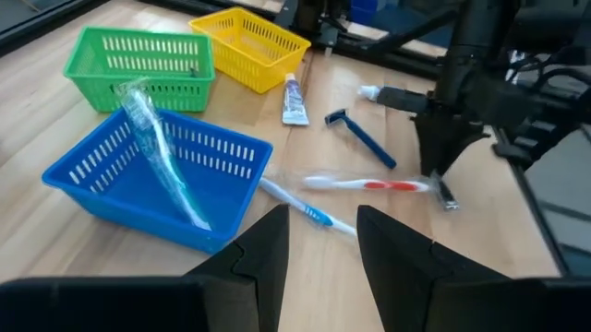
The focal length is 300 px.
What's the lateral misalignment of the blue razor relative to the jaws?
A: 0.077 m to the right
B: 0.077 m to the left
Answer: A
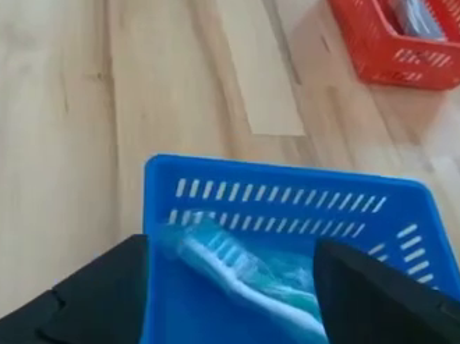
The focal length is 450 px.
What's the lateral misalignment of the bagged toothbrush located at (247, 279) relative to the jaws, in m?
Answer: 0.012 m to the right
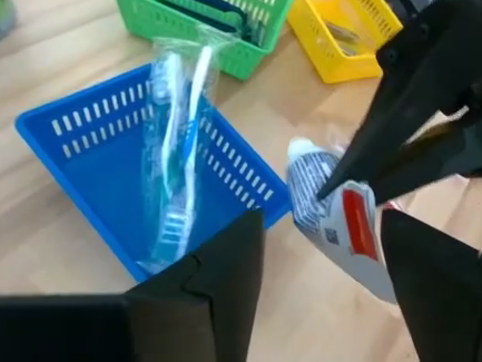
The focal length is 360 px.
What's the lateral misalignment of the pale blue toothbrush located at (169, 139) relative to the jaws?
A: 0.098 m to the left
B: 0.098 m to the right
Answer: A
